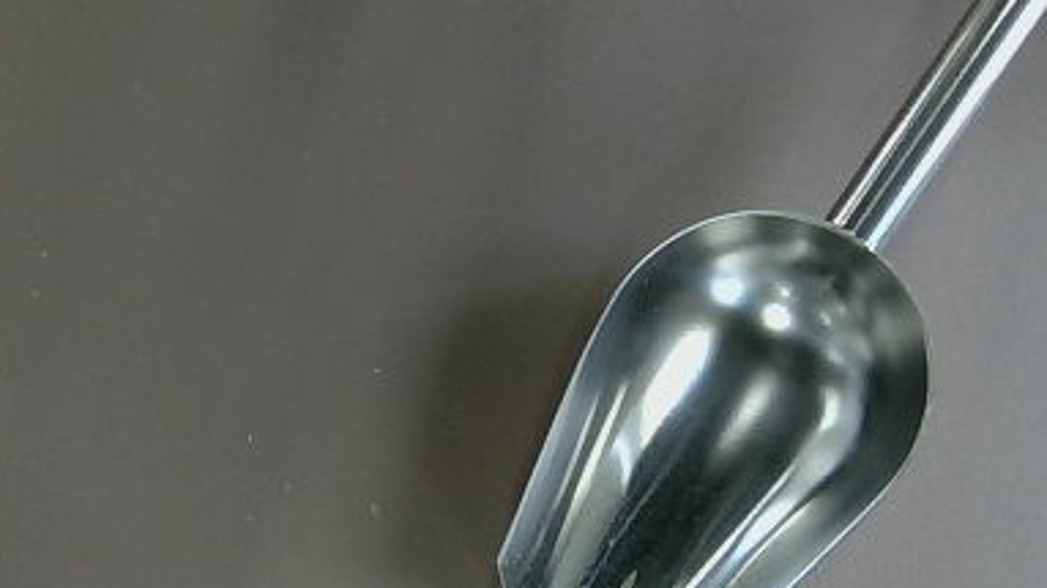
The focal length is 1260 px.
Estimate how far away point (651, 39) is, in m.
0.398
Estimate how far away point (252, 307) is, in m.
0.385
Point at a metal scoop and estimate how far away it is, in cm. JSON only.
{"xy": [739, 414], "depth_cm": 37.3}
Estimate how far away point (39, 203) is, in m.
0.381
